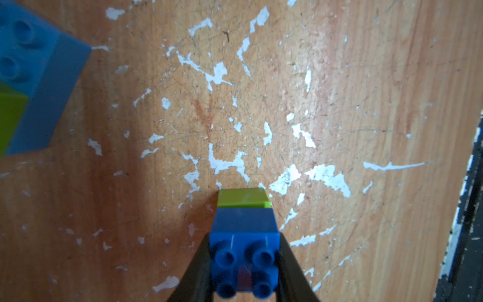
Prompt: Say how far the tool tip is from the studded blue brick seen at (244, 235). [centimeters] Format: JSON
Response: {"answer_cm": 2.6}

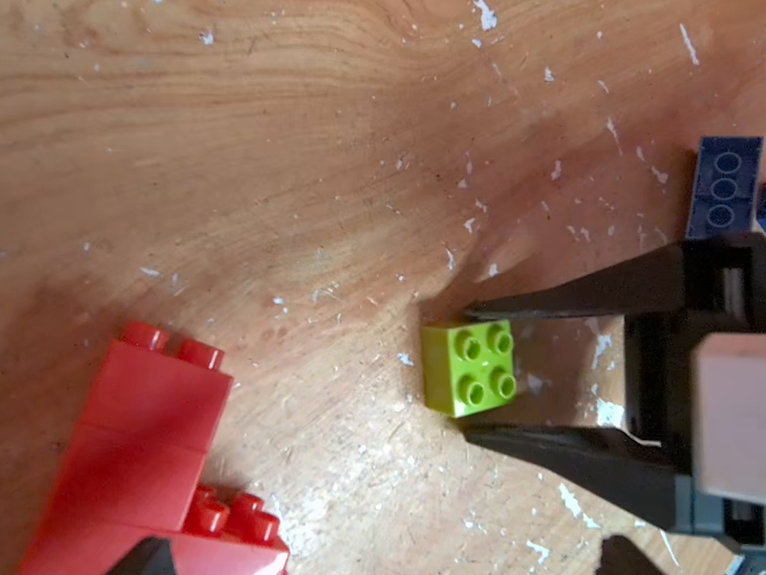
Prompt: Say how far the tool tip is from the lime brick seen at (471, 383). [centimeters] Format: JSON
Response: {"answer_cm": 10.3}

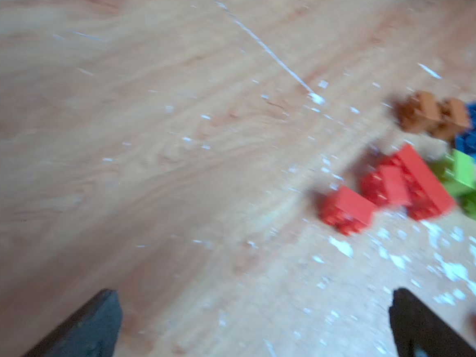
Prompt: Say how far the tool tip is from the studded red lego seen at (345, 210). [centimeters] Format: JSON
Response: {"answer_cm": 14.0}

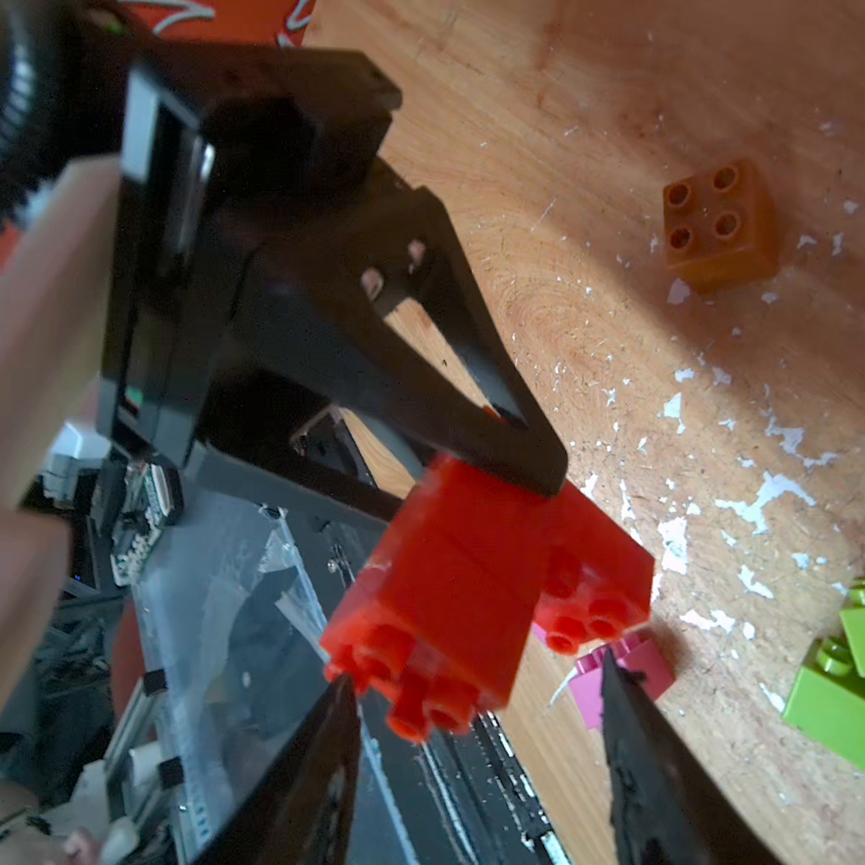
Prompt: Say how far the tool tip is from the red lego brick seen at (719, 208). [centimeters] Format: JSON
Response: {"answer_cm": 17.3}

